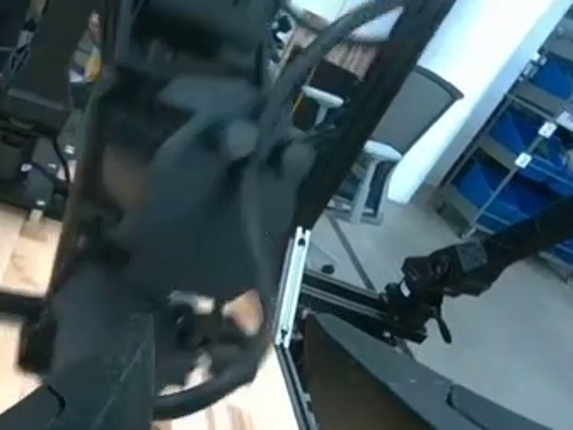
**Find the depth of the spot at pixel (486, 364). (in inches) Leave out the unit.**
123.5

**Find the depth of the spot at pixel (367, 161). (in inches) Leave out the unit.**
104.1

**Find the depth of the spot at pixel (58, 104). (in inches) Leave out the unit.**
22.6

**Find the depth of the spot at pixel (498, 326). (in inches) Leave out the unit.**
146.9

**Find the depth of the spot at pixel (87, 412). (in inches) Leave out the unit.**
2.4

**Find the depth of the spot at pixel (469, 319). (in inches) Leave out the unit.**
140.9

